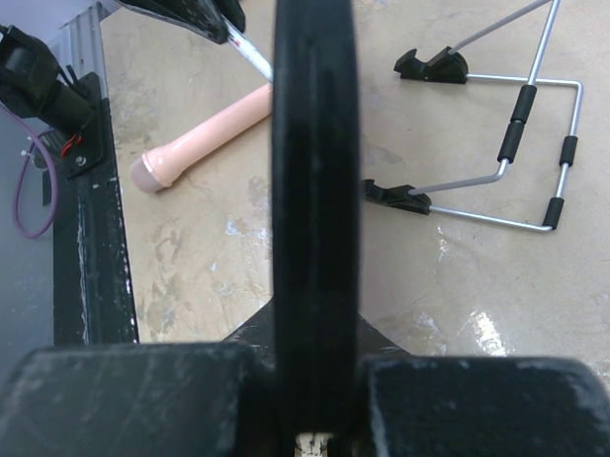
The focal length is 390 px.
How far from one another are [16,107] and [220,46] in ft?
0.920

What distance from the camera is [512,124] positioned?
9.97 inches

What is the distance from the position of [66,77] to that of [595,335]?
80.0 cm

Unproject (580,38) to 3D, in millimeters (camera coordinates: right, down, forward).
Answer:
(266, -184, 366)

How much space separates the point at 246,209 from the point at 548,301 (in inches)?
11.89

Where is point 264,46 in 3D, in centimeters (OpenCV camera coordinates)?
(-5.5, -24.6, 52.7)

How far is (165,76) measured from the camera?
587mm

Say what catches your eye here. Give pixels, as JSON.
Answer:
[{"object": "wire stand", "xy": [512, 138]}]

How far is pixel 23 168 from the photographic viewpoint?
624 millimetres

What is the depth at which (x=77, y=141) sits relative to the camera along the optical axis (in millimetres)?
589

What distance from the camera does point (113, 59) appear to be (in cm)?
66.0

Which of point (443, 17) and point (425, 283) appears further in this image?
point (443, 17)

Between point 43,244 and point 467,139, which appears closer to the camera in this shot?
point 467,139

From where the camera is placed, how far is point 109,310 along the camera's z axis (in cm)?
45.5

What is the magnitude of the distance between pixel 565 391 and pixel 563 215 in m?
0.339

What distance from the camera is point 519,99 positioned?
0.841 ft

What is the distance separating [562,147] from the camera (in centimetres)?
33.5

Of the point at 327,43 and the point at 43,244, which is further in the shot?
the point at 43,244
